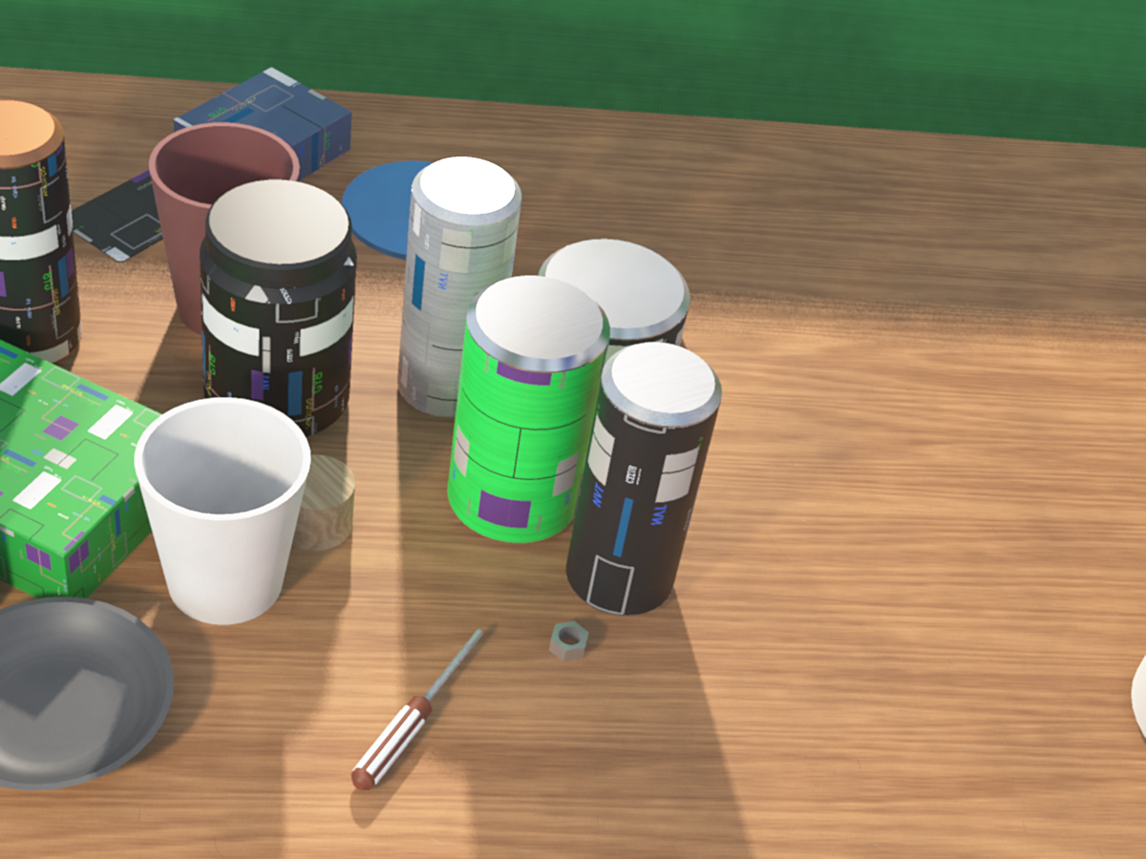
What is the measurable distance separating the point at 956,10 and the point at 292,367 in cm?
73.5

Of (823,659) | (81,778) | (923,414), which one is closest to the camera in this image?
(81,778)

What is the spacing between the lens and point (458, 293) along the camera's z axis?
0.837 meters

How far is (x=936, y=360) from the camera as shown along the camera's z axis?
0.987 meters

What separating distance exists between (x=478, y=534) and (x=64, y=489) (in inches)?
7.78

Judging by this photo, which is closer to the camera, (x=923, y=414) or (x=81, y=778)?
(x=81, y=778)

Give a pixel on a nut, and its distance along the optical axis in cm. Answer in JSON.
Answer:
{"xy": [568, 633], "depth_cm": 80.2}

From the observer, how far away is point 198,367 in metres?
0.904

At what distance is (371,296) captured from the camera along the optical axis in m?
0.964

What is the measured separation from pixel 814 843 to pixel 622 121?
1.788ft

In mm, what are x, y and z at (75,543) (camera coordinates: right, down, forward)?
(-219, 50, 754)

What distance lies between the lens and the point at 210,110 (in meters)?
1.022

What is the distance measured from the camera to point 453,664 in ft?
2.541

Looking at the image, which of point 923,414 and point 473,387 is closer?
point 473,387

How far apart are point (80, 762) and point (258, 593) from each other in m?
0.108

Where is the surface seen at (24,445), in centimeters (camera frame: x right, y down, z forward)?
(-25.4, 0.7, 79.2)

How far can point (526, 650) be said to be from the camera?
0.796m

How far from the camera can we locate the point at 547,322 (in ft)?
2.551

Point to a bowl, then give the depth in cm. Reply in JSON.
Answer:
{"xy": [76, 691], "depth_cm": 74.3}
